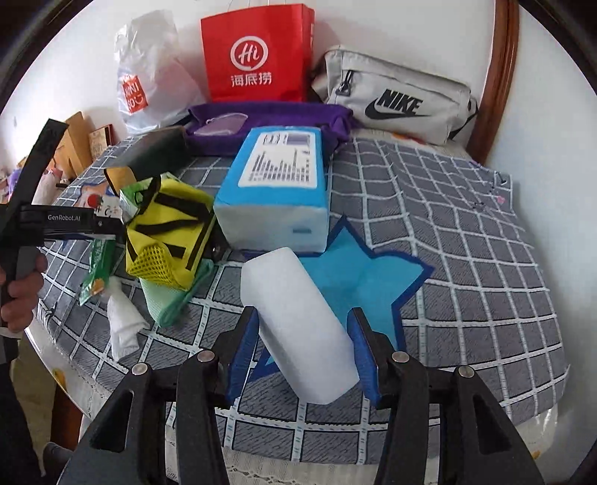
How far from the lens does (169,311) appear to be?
151 millimetres

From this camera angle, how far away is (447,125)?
14.44 inches

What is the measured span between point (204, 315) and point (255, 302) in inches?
3.06

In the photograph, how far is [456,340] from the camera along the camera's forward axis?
14.8 centimetres

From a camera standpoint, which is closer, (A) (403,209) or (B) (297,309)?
(B) (297,309)

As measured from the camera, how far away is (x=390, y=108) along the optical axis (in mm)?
368

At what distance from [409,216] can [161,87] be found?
21.40 inches

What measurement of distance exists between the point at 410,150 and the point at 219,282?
384mm

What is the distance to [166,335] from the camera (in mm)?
151

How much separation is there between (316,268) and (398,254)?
0.07 meters

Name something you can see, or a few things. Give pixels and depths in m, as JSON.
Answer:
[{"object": "blue tissue pack", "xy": [276, 187], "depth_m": 0.173}, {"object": "white soft block", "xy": [299, 321], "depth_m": 0.106}]

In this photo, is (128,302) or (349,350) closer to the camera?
(349,350)

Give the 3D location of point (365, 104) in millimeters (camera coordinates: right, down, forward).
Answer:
(124, -300, 379)

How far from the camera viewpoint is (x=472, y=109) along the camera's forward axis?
400 millimetres

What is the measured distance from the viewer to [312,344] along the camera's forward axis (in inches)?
4.02

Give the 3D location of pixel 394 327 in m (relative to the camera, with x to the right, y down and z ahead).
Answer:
(0.068, 0.054, 0.156)

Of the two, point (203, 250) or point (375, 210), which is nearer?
point (203, 250)

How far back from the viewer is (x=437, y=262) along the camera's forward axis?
0.640ft
